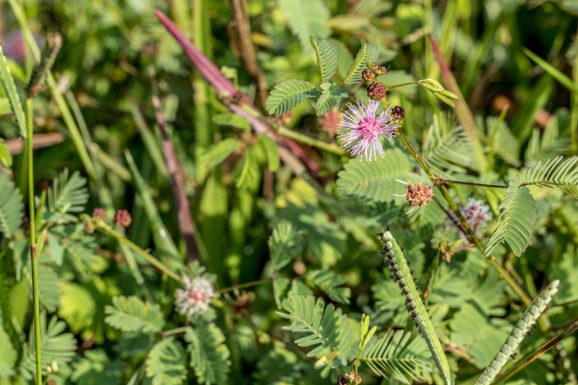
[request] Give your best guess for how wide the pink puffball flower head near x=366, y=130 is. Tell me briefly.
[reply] The pink puffball flower head near x=366, y=130 measures 1.7cm across.
